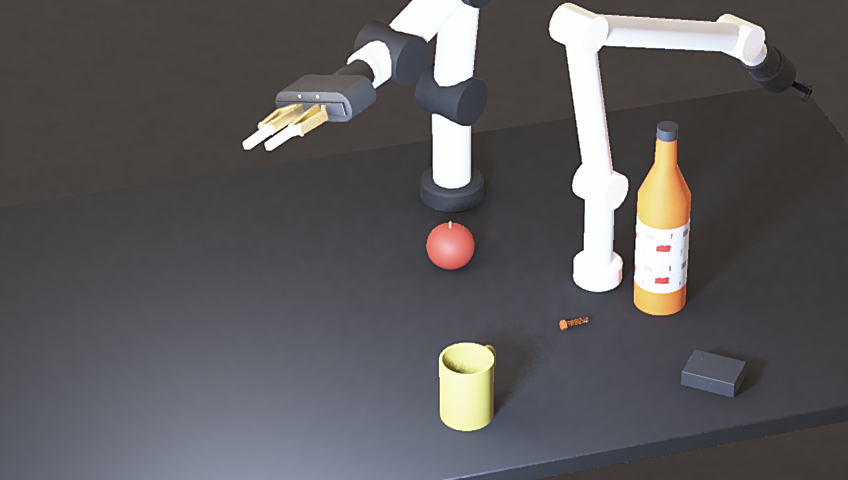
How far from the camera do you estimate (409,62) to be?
374.9cm

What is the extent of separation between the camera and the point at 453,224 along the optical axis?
150.09 inches

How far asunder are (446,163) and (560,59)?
175.2 centimetres

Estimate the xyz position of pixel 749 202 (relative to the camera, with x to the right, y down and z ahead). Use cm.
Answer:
(50.8, -5.9, 396.8)

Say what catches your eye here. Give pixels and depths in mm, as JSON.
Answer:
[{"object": "box", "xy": [714, 373], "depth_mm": 3566}]

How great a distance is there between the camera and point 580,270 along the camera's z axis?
3766mm

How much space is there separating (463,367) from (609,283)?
0.339m

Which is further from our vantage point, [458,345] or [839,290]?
[839,290]

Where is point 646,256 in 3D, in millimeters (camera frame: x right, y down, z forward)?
(322, 24, 3676)

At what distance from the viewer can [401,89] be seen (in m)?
5.538

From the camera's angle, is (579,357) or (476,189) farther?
(476,189)

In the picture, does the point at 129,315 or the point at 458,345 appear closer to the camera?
the point at 458,345

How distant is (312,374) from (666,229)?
0.547 metres

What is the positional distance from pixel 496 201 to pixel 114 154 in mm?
1559

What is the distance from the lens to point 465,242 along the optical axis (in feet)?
12.446

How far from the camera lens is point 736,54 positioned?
3775mm

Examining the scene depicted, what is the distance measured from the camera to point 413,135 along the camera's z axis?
5381 mm

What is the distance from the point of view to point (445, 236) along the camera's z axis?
149.25 inches
